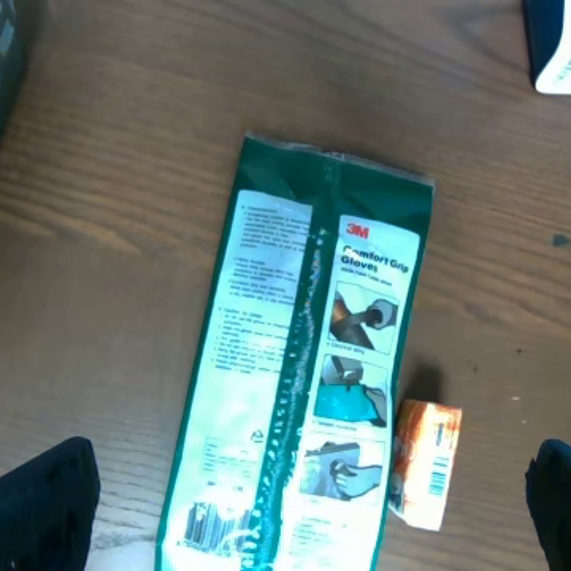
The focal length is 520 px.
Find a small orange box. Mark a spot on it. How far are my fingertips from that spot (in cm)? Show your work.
Where the fingertips would meet: at (304, 468), depth ≈ 9.5 cm
Small orange box: at (427, 433), depth ≈ 32.1 cm
Forward = object depth - fingertip depth = 32.1 - 9.5 = 22.6 cm
Right of the fingertips ≈ 7.4 cm
Down from the fingertips ≈ 5.8 cm
Total distance = √(forward² + right² + down²) = √(22.6² + 7.4² + 5.8²) = 24.5 cm
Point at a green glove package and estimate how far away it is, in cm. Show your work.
Position in the image: (276, 497)
Edge pixels: (199, 352), (395, 386)
Apparent size = √((395 - 199)² + (386 - 352)²) = 199 px
Actual size ≈ 12.8 cm
Distance = focal length · actual size / apparent size = 520 · 12.8 / 199 = 33.4 cm
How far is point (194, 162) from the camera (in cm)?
38.2
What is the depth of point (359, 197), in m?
0.35
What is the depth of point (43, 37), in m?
0.38
